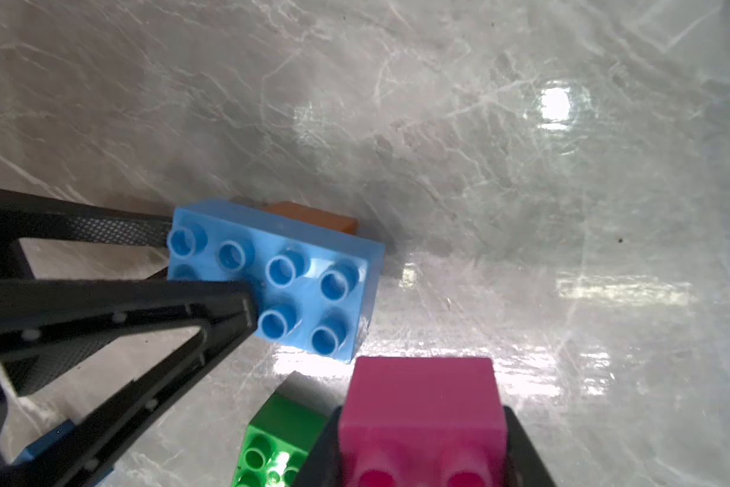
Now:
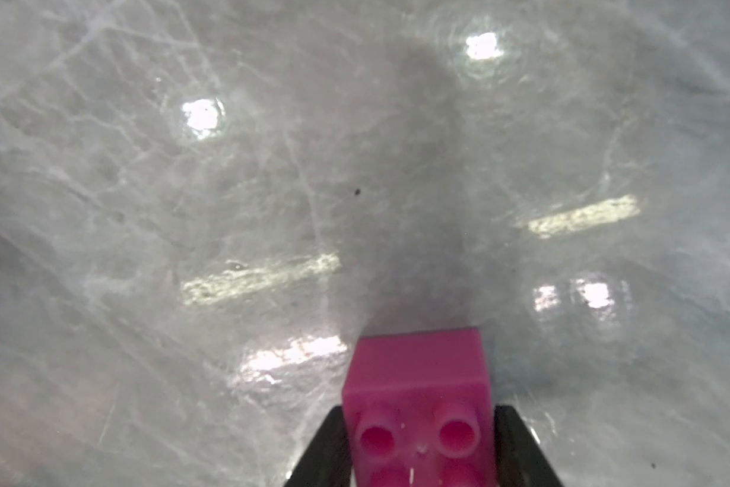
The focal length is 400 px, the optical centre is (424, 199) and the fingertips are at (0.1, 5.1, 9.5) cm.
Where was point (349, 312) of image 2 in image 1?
[588, 319]
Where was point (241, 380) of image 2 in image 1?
[495, 346]
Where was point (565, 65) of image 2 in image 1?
out of view
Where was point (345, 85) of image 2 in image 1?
[634, 172]
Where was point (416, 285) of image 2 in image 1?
[643, 313]
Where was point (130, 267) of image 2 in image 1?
[448, 250]
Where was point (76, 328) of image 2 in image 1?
[395, 281]
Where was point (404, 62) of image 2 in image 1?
[678, 167]
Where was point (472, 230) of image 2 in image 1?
[694, 286]
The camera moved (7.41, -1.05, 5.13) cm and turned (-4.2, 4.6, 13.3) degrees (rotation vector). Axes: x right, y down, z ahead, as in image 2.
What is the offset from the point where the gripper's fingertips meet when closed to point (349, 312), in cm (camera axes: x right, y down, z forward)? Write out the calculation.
Match in image 1: (588, 319)
Lens distortion: small
With the camera's turn undone = (588, 319) rotated by (4.2, -4.6, -13.3) degrees = (568, 250)
Disparity in x = 568 − 349 = 219 px
Pixels from centre = 568 − 424 = 144 px
Depth = (focal length × move right − pixels from centre × move ahead) ÷ disparity = (400 × 7.41 − 144 × 5.13) ÷ 219 = (2964 − 738.72) ÷ 219 = 2225.28 ÷ 219 = 10.2 cm
Right of the camera ≈ -1.9 cm
Down from the camera ≈ 2.7 cm
From the fingertips = (right, down, depth) − fingertips = (-1.9, 2.7, 10.2) − (0.1, 5.1, 9.5) = (-2.0, -2.4, 0.7) cm
Is that point where the fingertips would close? no
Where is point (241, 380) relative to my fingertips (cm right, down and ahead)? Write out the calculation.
Match in image 1: (495, 346)
Lens distortion: small
With the camera's turn undone = (495, 346) rotated by (4.2, -4.6, -13.3) degrees = (489, 296)
Disparity in x = 489 − 241 = 248 px
Pixels from centre = 489 − 424 = 65 px
Depth = (focal length × move right − pixels from centre × move ahead) ÷ disparity = (400 × 7.41 − 65 × 5.13) ÷ 248 = (2964 − 333.45) ÷ 248 = 2630.55 ÷ 248 = 10.6 cm
Right of the camera ≈ -4.8 cm
Down from the camera ≈ 4.5 cm
From the fingertips = (right, down, depth) − fingertips = (-4.8, 4.5, 10.6) − (0.1, 5.1, 9.5) = (-4.9, -0.6, 1.1) cm
Is that point where the fingertips would close? maybe
